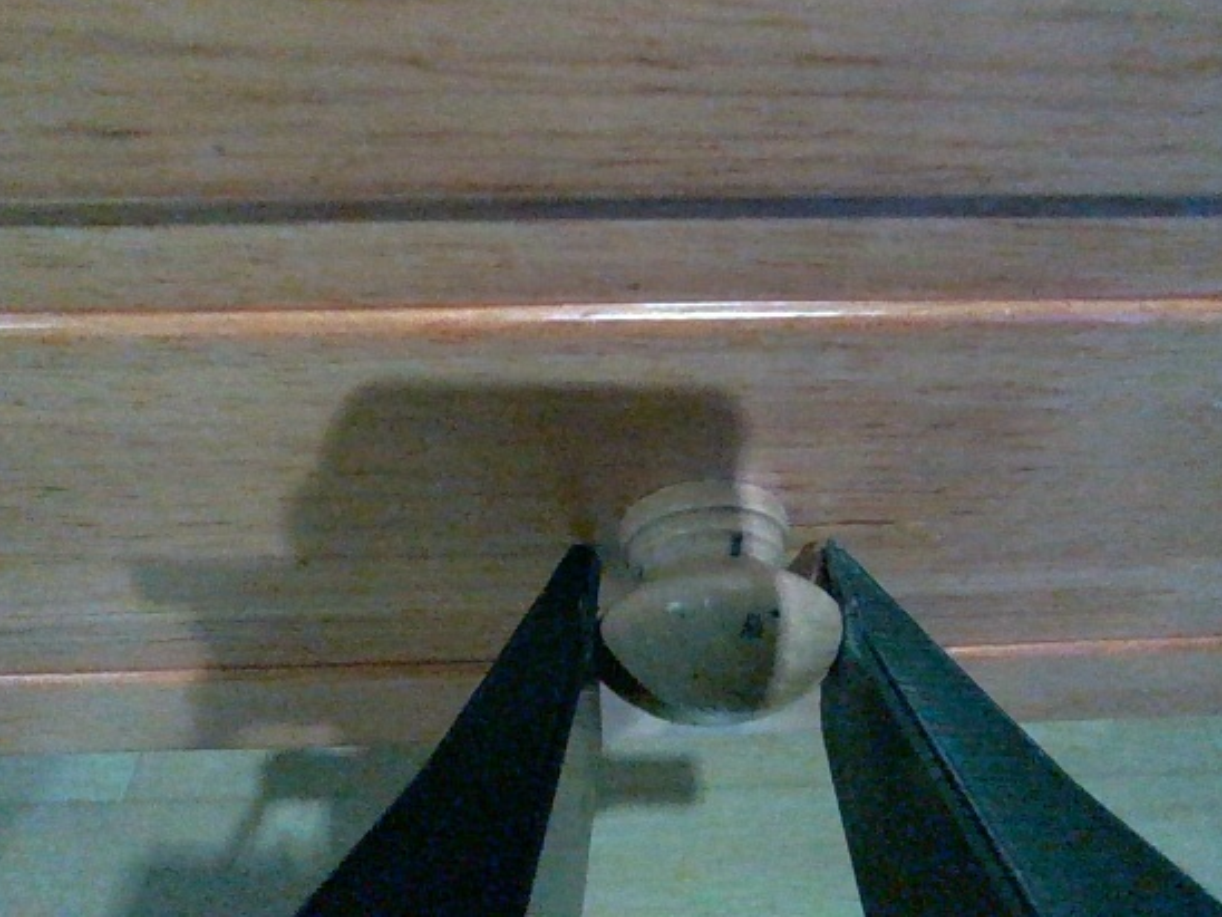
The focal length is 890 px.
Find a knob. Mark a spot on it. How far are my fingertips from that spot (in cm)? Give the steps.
Where the fingertips would meet: pixel (701, 581), depth: about 10.2 cm
Knob: pixel (719, 632), depth: about 8.1 cm
Ahead = object depth - fingertip depth = 8.1 - 10.2 = -2.1 cm
Right of the fingertips: about 0.0 cm
Down from the fingertips: about 0.0 cm
Distance = sqrt(ahead^2 + right^2 + down^2) = sqrt((-2.1)^2 + 0.0^2 + 0.0^2) = 2.1 cm
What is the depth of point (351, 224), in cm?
6.3
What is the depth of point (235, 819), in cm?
39.9
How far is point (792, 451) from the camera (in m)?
0.09
